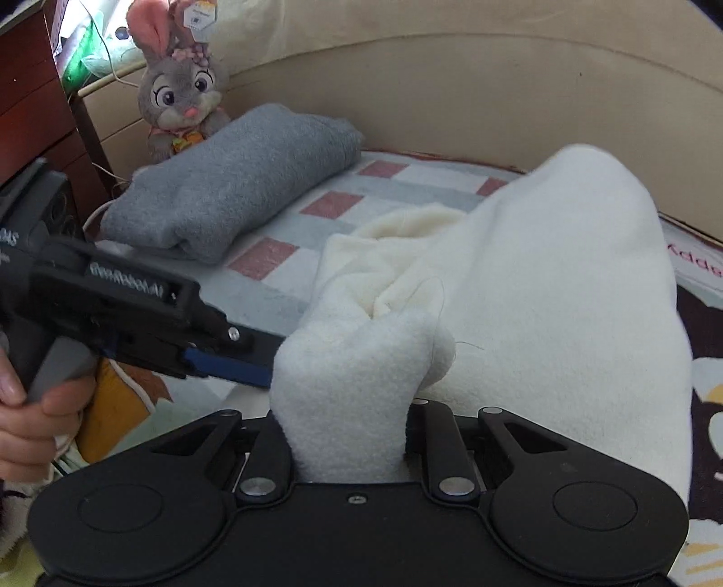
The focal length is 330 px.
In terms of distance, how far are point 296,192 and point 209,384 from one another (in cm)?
31.3

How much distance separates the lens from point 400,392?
8.0cm

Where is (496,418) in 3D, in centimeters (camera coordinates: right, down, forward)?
(3.9, 2.9, 8.4)

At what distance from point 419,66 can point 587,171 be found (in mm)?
379

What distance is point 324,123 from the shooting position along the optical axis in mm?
481

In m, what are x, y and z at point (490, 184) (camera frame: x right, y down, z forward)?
(0.184, -0.180, 0.413)

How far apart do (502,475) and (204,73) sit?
2.612 ft

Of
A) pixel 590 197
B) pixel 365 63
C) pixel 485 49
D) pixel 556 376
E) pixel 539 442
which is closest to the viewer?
pixel 539 442

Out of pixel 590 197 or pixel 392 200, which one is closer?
pixel 590 197

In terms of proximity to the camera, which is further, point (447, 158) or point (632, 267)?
point (447, 158)

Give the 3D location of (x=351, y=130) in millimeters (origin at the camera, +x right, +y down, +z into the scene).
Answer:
(-8, -311, 507)

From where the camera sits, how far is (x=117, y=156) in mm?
692

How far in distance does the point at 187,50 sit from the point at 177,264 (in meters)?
0.486

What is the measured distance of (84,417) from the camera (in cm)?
25.7

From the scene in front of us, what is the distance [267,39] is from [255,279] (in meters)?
0.607

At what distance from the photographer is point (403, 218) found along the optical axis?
28.3 cm

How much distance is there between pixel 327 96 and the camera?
1.881ft

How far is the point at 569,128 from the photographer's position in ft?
1.152

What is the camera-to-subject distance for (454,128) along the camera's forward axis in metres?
0.471

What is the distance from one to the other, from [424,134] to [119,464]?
0.598 m

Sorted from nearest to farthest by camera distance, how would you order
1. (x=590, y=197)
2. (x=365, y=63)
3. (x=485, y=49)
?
(x=590, y=197)
(x=485, y=49)
(x=365, y=63)

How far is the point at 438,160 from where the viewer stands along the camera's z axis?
0.494 metres

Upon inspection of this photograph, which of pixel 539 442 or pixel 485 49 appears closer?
pixel 539 442
